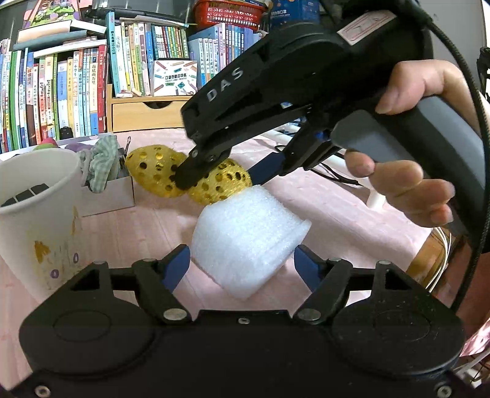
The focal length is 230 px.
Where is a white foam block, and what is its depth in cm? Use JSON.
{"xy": [244, 237], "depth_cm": 13.6}
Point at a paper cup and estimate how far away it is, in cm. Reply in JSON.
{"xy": [50, 231], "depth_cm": 7.6}
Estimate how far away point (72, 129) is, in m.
0.446
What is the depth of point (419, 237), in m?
0.232
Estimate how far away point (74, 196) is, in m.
0.092
